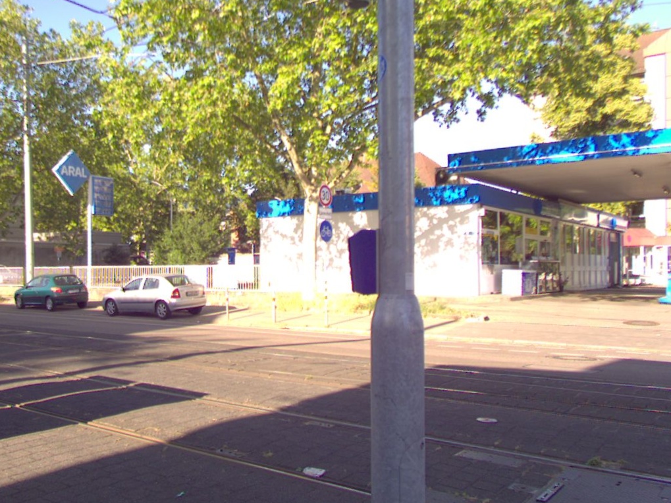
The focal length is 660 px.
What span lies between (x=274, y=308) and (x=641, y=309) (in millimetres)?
10704

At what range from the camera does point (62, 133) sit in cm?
3221

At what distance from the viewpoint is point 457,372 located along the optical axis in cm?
902

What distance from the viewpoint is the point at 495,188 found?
82.2ft

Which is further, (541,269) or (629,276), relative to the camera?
(629,276)

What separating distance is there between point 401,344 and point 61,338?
692cm

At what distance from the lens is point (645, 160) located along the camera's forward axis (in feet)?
76.2

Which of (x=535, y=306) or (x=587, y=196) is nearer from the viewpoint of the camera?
(x=535, y=306)

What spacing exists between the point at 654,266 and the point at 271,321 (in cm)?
4136

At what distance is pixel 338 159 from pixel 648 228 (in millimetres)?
41223

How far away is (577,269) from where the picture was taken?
115ft

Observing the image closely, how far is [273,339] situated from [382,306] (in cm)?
685

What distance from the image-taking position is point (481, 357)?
1101cm

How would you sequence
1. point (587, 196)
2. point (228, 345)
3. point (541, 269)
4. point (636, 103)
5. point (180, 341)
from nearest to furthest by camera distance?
1. point (228, 345)
2. point (180, 341)
3. point (541, 269)
4. point (587, 196)
5. point (636, 103)

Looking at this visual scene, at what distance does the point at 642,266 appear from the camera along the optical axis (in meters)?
52.4

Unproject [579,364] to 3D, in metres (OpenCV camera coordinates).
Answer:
(3.53, 1.63, 10.46)

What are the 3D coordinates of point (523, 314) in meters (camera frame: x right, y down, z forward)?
(5.16, 1.74, 19.72)

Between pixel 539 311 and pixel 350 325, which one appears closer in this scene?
pixel 350 325

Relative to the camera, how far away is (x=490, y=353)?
12.1 metres

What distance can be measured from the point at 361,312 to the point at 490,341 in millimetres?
5549

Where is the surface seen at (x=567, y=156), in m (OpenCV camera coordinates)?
(7.14, -2.90, 22.34)

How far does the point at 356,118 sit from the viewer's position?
20838mm

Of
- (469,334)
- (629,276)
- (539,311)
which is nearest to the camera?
(469,334)
